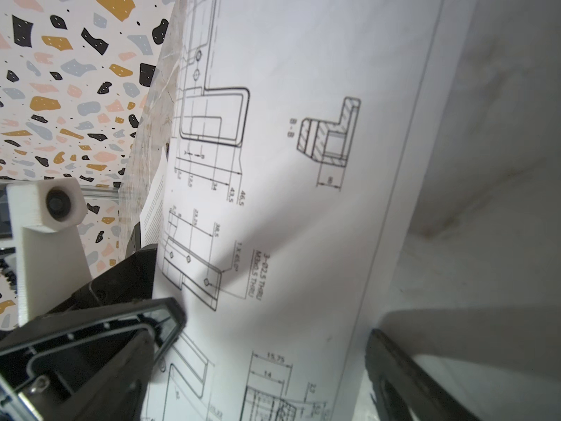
The photo places point (62, 33) at a depth of 37.2 centimetres.
Point (221, 144) sits 10.0 centimetres from the camera.
The estimated distance from point (132, 401) to point (62, 33) is 56.1 centimetres.
Depth-wise, of point (1, 208) and point (428, 314), the nearer is point (428, 314).
Point (298, 181) appears at a camera distance of 9.1 centimetres.
